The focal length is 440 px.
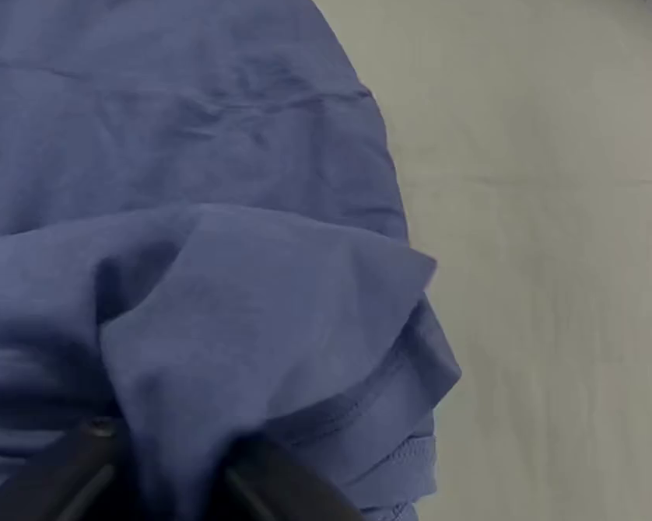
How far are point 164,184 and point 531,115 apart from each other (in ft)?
0.68

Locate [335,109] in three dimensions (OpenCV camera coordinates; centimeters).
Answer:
(0.5, -5.2, 15.0)

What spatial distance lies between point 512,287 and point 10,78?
8.09 inches

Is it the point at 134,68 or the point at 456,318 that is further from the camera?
the point at 456,318

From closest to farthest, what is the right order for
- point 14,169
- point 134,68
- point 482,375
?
point 14,169 → point 134,68 → point 482,375

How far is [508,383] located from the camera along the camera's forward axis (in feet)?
0.53

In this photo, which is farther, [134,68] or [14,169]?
[134,68]

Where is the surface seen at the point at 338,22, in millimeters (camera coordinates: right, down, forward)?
(13, -117, 203)

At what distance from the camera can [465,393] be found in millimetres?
152

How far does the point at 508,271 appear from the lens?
180 millimetres

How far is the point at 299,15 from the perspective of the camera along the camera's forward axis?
0.544 ft

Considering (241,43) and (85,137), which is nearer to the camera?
(85,137)

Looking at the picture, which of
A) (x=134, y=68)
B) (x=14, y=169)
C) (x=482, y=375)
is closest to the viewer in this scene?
(x=14, y=169)

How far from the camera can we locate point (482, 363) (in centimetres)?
16.0

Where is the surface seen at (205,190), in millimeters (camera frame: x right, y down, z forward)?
(-35, -20, 124)

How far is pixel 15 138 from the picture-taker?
0.11m

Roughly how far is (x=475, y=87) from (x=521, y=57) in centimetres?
7.1

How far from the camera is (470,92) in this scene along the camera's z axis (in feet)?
0.71

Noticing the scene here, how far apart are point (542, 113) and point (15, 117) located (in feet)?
0.86

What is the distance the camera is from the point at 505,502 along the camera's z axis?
145 mm

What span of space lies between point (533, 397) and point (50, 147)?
0.637 ft

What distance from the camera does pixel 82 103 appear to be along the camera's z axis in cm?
11.9

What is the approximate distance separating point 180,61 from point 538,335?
17.5 cm
